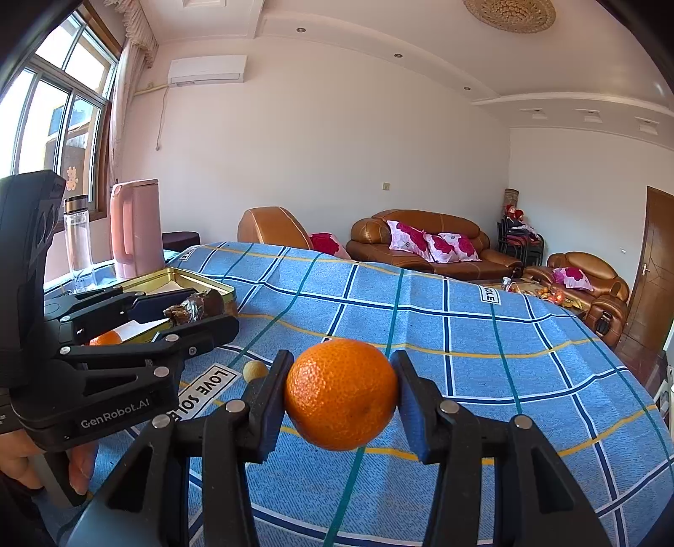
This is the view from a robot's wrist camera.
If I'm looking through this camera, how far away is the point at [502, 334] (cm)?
31.5 cm

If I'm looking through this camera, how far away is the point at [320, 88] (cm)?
214.0 cm

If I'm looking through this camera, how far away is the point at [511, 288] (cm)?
144.2 cm

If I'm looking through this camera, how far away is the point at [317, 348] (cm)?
10.2 cm

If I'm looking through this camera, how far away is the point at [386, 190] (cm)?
285.4 cm

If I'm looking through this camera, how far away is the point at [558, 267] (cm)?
251.6 cm

